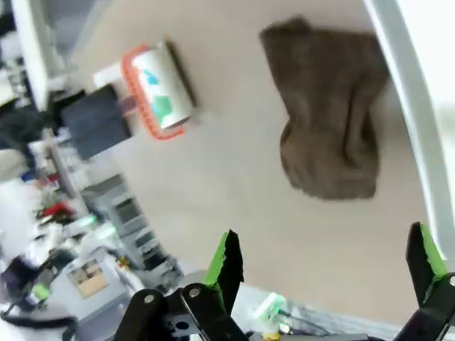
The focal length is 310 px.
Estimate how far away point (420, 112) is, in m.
0.211
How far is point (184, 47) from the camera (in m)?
0.388
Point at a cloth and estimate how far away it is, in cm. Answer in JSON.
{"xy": [331, 114], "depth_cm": 25.2}
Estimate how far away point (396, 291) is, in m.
0.313
